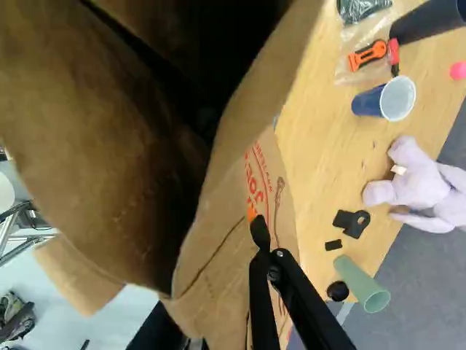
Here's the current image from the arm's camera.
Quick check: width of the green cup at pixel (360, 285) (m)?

0.077 m

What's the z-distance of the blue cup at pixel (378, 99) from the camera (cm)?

39.2 cm

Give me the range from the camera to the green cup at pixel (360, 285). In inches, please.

20.9 in

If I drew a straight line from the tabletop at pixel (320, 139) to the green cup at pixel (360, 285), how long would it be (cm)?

46.5 cm

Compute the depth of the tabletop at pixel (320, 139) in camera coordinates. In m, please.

0.510 m

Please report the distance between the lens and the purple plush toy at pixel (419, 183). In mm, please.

458 mm

